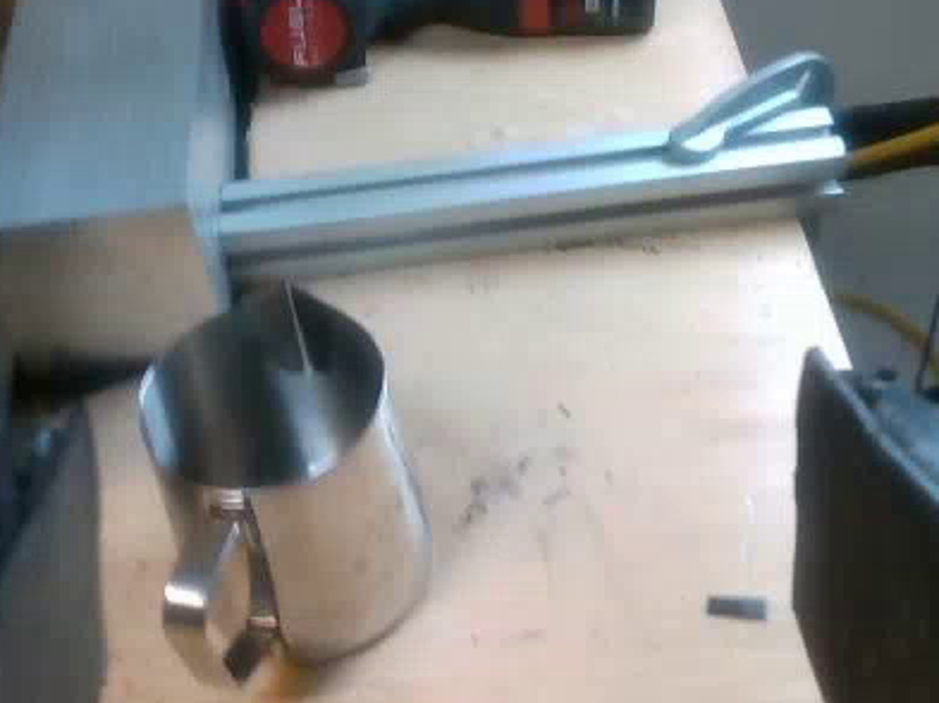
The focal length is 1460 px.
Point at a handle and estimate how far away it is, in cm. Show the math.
Position in the image: (216, 603)
Endpoints: (219, 510), (219, 682)
Span in the image = 682 − 510 = 172 px
True span ≈ 4.8 cm
Distance from the camera = focal length × true span ÷ span in the image = 1460 × 4.8 ÷ 172 = 40.7 cm
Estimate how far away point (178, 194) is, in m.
0.500
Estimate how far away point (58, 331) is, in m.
0.530
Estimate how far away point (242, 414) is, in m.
0.459
